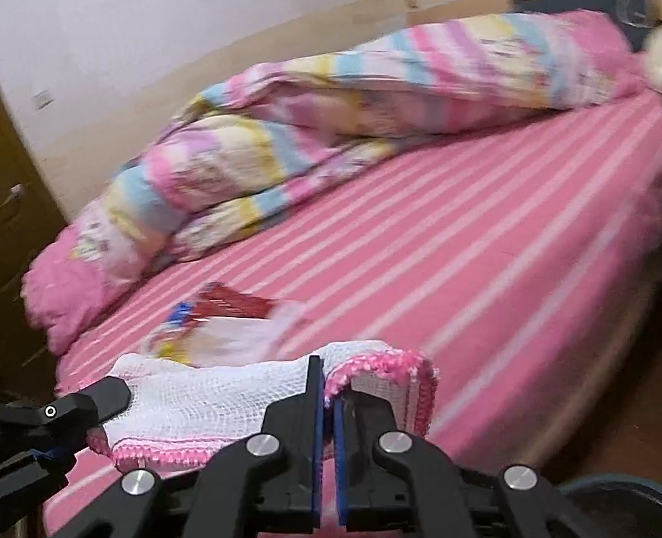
Depth to the surface at (469, 2), please. Report lengths in meters. Roughly is fine. Tell me briefly.

About 1.6 metres.

is the surface at (347, 515) behind the surface at (17, 208) depth-wise
Reply YES or NO.

NO

What's the camera depth reading for the surface at (375, 11) (meters)? Roughly is fine. Tell me briefly.

Around 2.1 metres.

How far do you reckon the surface at (469, 2) is from the surface at (11, 195) (meters)? Roughly is fine. Tell me briefly.

Just about 2.4 metres.

camera to the surface at (11, 195) distance pls
Report lengths in meters. Roughly is fine. Tell me briefly.

Approximately 1.4 metres.

Relative to the camera, is the surface at (506, 486) farther off than the surface at (36, 466)? Reply YES or NO.

NO

So how far is the surface at (36, 466) from the surface at (17, 208) (meters)? Roughly is fine. Tell me briefly.

Straight line: 1.9 metres.

